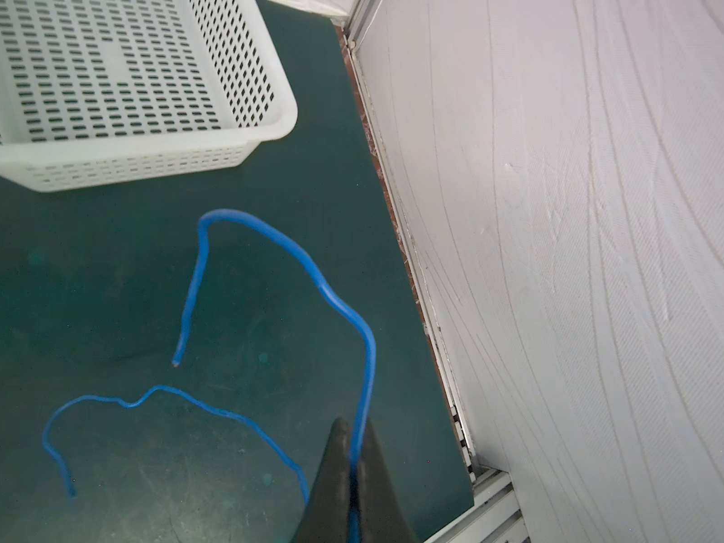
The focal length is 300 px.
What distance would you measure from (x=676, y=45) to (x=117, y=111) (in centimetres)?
50.2

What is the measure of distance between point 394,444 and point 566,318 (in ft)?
0.734

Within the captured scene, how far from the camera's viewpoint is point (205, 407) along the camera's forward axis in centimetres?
28.0

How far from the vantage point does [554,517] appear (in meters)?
0.365

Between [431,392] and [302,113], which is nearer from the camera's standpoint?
[431,392]

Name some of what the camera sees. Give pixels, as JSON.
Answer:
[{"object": "blue cable", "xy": [317, 277]}, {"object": "loose cable", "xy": [371, 362]}]

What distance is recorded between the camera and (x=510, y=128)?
1.142 ft

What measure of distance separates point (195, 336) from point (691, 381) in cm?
42.3

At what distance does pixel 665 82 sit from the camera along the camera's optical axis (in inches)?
9.40

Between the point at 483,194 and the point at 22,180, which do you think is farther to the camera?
the point at 483,194

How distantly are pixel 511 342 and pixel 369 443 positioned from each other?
34.9 centimetres

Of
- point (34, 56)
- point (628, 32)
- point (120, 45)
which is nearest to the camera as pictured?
point (628, 32)

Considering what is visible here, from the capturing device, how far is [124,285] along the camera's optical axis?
27.7cm

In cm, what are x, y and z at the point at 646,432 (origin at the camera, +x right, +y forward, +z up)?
(24.9, 27.8, -13.3)

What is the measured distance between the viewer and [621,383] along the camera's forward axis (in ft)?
0.946

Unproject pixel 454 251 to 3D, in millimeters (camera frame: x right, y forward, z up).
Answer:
(133, 439, 27)

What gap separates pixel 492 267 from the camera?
39.0cm

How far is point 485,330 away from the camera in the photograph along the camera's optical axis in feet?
1.348
